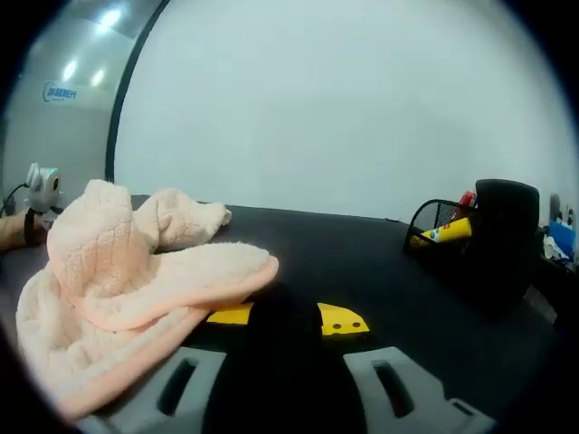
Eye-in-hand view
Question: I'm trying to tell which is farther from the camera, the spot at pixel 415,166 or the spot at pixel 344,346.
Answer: The spot at pixel 415,166.

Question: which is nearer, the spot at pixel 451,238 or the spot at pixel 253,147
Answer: The spot at pixel 451,238.

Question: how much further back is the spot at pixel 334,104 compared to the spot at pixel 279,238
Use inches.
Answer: 7.8 in.

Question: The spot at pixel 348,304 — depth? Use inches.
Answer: 5.7 in.

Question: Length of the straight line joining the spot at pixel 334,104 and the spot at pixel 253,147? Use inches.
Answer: 11.5 in.

